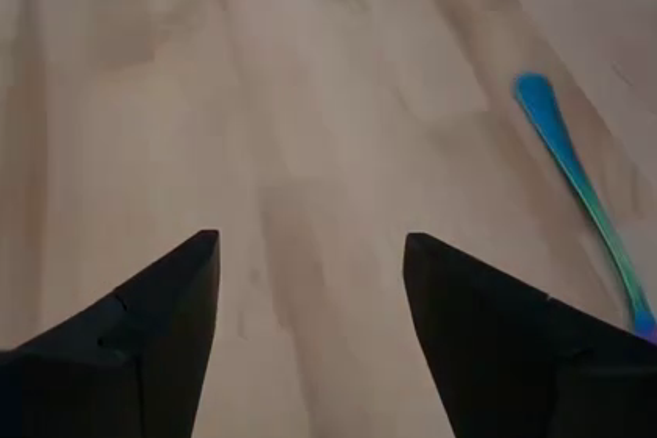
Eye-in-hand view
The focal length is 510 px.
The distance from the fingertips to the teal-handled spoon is 0.224 m.
